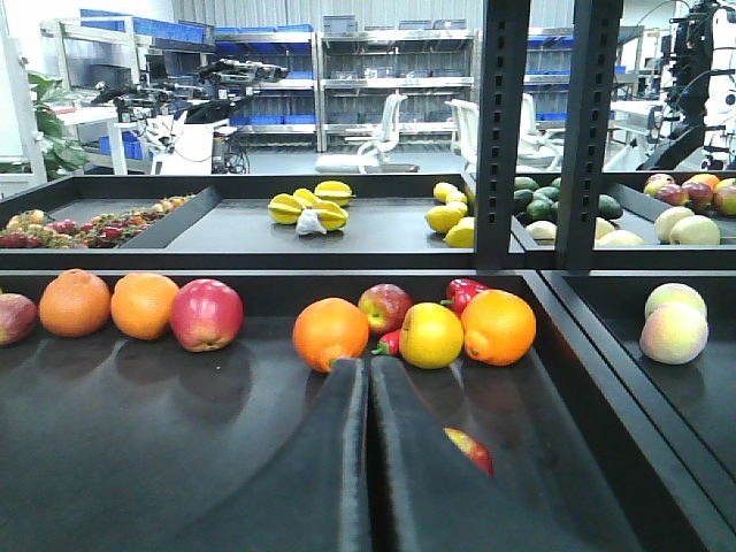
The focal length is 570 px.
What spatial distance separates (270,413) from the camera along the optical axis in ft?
2.086

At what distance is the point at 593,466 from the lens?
0.543 metres

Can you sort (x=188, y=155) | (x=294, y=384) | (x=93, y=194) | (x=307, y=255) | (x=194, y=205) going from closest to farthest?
(x=294, y=384), (x=307, y=255), (x=194, y=205), (x=93, y=194), (x=188, y=155)

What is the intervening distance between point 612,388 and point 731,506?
0.161 metres

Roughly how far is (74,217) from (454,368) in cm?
118.3

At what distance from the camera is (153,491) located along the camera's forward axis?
0.520m

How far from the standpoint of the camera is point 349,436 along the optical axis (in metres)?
0.085

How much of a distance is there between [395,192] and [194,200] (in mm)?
554

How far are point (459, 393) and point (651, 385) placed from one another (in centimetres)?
20.4

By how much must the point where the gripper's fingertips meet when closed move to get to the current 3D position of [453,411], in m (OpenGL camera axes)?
(0.096, -0.139, -0.513)

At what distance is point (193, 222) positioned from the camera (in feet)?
4.674

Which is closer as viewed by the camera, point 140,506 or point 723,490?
point 723,490

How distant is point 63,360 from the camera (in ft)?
2.501

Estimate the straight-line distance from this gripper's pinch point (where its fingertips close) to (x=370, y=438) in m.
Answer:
0.016

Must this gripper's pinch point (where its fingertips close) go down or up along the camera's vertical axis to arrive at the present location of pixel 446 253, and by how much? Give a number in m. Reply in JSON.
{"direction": "up", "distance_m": 0.040}

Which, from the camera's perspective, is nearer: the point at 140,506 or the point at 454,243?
the point at 140,506

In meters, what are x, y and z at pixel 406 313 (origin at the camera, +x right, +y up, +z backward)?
(0.050, -0.070, -0.730)

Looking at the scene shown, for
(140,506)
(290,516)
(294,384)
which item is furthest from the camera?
(294,384)

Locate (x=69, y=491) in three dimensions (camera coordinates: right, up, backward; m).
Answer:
(-0.270, -0.211, -0.521)

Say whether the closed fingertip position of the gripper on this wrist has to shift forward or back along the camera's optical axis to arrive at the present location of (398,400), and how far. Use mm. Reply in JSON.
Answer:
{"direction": "back", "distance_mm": 25}

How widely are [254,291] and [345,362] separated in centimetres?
77.7

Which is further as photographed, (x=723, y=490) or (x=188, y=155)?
(x=188, y=155)

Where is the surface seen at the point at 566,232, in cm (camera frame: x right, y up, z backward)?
(30.0, 4.0, -86.0)

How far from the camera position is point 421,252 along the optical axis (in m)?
0.960

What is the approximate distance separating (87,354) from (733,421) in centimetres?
78.4

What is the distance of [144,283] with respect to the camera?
79.6cm

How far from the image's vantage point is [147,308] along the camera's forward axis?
0.777m
